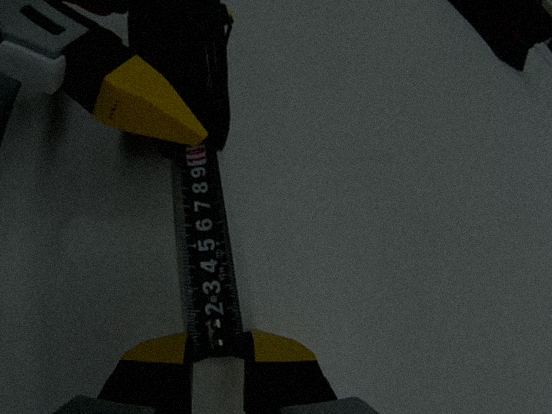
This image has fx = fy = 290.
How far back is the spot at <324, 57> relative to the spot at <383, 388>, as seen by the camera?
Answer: Around 0.072 m deeper.
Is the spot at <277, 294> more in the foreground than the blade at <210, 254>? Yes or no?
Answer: no
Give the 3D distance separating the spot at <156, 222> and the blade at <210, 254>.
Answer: I get 0.044 m.
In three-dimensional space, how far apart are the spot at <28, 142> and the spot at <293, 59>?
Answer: Best guess: 0.206 m.
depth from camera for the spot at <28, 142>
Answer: 0.143 m or so.
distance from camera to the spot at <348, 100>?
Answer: Looks like 0.181 m.
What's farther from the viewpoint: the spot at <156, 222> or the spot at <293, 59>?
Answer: The spot at <293, 59> is further.
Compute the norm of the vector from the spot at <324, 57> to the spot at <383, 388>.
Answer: I'd say 0.222 m.
